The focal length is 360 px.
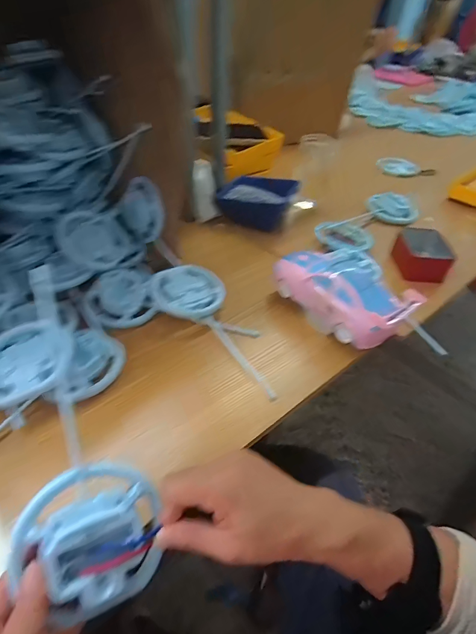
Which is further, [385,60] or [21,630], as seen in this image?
[385,60]

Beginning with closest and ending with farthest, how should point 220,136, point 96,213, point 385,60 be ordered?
point 96,213 < point 220,136 < point 385,60

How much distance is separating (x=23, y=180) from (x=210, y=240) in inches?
12.42

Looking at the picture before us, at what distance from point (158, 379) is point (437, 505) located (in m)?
1.013

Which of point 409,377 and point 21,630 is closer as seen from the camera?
point 21,630

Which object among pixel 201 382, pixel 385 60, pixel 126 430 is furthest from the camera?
pixel 385 60

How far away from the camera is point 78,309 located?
495 mm

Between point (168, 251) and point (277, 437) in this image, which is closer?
point (168, 251)

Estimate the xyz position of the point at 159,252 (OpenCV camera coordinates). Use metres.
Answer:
(-0.127, -0.104, 0.588)

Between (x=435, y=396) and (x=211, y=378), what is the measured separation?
3.680 ft

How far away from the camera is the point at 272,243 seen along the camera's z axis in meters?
0.691

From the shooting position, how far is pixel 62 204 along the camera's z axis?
59.6 centimetres

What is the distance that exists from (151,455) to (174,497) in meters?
0.179

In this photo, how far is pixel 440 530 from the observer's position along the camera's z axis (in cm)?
28.3

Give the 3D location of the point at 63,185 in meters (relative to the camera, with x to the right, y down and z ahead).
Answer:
(-0.286, -0.216, 0.593)

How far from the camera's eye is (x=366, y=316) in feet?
1.478

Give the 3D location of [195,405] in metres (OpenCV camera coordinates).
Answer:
(-0.053, 0.110, 0.454)

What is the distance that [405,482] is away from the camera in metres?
1.101

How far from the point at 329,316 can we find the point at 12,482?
0.410 m

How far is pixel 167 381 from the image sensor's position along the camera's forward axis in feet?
1.519

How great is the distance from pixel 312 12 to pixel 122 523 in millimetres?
995

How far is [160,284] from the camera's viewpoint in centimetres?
52.4

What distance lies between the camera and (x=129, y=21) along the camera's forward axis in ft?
1.563
